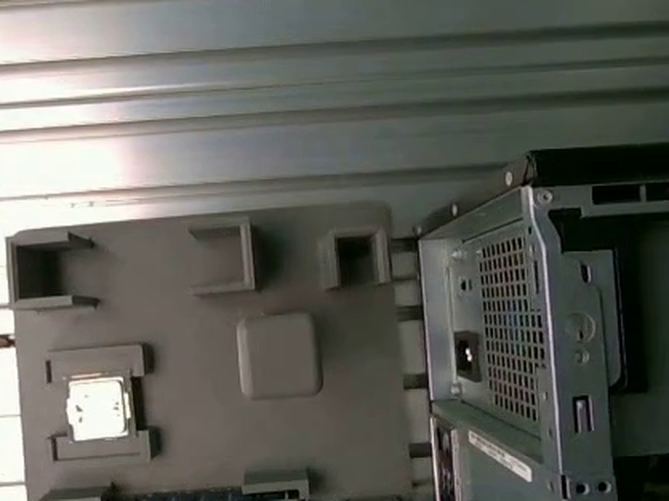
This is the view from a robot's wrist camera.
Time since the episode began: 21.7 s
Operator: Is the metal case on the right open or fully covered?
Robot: The metal case is open, with its inside showing.
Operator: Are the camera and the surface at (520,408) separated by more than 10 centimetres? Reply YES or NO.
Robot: YES
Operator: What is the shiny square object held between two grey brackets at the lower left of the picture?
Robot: It is a computer processor (CPU).
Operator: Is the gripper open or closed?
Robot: Can't tell, no gripper in view
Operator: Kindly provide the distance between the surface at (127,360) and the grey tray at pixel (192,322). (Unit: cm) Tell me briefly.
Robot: 4 centimetres
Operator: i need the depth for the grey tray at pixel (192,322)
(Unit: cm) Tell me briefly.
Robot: I'd say 35 centimetres.
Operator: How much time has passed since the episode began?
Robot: 21.7 seconds have passed since the episode began.
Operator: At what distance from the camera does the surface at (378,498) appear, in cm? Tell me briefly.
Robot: It's roughly 35 centimetres from the lens.
